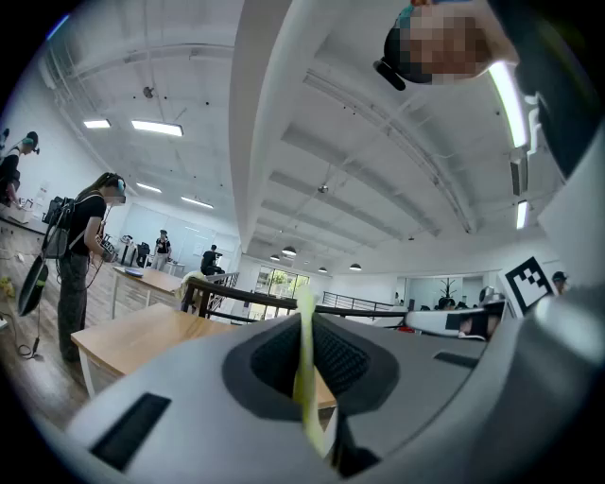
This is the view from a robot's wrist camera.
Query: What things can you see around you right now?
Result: I can see wooden-topped tables, people wearing headgear, a backpack, a black-and-white square marker, railings, ceiling lights and a thin yellowish strip by my gripper.
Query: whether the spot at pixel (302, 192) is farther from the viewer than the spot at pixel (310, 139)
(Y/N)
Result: Y
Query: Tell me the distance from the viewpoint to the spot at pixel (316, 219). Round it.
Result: roughly 17 feet
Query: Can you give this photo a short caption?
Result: Gripper view of a busy workspace
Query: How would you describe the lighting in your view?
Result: Bright, with white ceiling lights
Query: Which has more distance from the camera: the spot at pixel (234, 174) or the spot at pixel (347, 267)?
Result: the spot at pixel (347, 267)
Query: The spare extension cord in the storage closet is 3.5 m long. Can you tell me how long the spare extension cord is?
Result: The spare extension cord is 3.5 m long.
